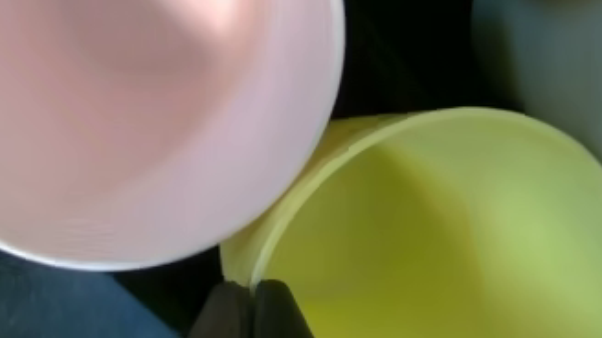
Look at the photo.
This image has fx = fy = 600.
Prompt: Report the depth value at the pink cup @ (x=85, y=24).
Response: I'd say 14.3 cm.

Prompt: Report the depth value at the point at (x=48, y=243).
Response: I'd say 9.9 cm.

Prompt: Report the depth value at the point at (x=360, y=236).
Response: I'd say 17.3 cm.

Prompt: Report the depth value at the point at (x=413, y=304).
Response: I'd say 16.1 cm.

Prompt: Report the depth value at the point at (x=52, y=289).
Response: I'd say 19.8 cm.

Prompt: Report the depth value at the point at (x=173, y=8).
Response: I'd say 14.8 cm.

